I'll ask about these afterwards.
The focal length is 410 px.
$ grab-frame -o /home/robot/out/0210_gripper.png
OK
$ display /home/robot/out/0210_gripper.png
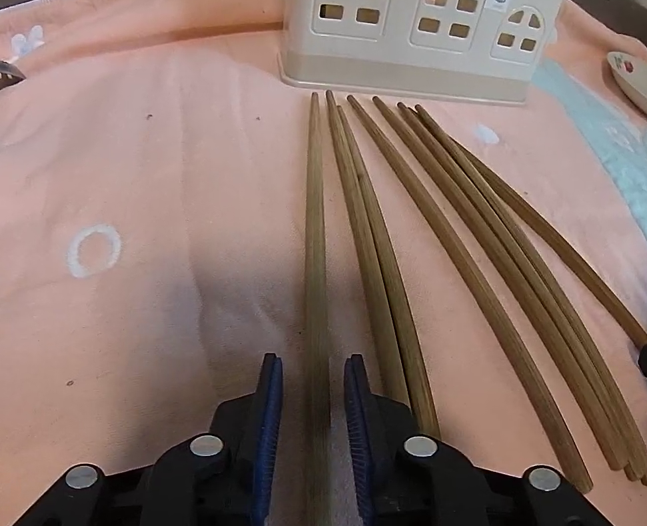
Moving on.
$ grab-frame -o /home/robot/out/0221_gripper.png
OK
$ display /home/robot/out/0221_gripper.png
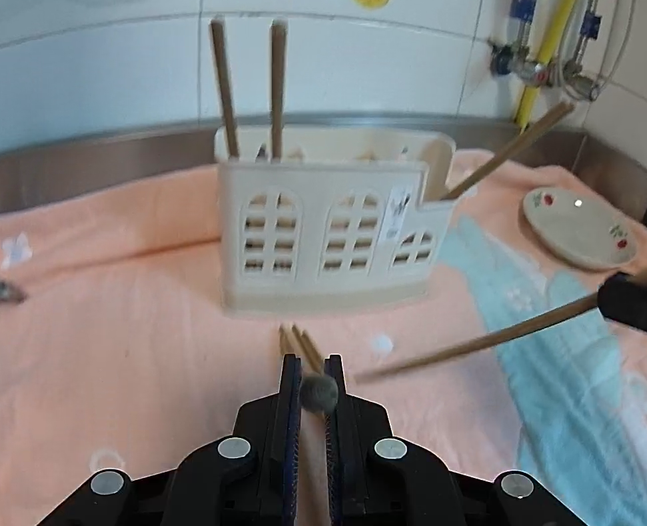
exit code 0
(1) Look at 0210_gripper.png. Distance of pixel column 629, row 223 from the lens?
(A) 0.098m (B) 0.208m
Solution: (B)
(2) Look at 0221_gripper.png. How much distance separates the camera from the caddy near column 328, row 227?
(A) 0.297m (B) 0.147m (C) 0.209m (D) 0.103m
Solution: (A)
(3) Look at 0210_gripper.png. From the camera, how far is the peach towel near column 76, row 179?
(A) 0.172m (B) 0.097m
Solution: (A)
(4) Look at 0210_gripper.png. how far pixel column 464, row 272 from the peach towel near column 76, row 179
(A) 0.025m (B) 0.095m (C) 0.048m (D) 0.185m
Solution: (D)
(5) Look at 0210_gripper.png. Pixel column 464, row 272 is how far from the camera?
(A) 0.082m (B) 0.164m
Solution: (B)
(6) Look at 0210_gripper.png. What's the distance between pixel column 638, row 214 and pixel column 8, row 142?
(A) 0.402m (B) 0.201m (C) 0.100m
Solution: (A)
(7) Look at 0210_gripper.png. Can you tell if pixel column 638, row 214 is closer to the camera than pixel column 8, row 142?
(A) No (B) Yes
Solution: (A)
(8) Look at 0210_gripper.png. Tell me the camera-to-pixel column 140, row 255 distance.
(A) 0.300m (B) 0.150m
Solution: (B)
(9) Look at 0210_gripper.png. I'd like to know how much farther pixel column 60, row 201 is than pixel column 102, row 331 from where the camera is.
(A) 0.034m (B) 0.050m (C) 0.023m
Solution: (A)
